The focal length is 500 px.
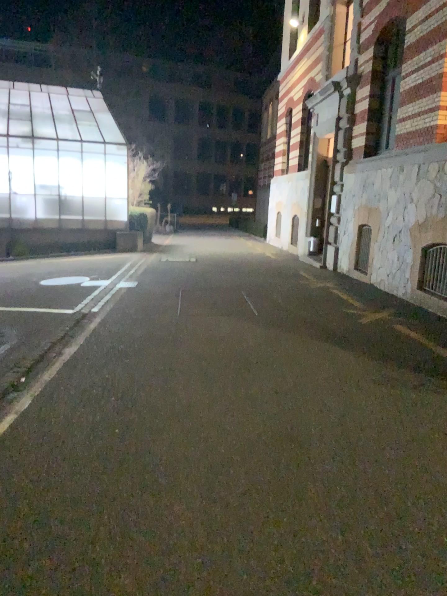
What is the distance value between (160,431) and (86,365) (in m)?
1.60

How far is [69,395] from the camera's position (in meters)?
3.97

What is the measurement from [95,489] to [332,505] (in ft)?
4.08

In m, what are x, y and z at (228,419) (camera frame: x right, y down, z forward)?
(0.04, 0.91, 3.57)

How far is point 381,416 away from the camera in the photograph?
12.0ft

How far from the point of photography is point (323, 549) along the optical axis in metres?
2.21

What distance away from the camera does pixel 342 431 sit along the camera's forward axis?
3404mm

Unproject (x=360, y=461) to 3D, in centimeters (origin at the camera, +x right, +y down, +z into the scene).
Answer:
(83, 102, 299)

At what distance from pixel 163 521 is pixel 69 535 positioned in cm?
43

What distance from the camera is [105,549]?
86.1 inches

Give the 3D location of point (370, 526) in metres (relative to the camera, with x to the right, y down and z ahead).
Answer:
(0.70, 1.12, 2.38)

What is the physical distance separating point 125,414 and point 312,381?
1.64m

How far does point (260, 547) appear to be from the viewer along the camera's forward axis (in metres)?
2.21

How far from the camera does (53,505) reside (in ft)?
8.21

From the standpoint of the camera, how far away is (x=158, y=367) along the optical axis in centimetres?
464

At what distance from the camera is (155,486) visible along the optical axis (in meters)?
2.68
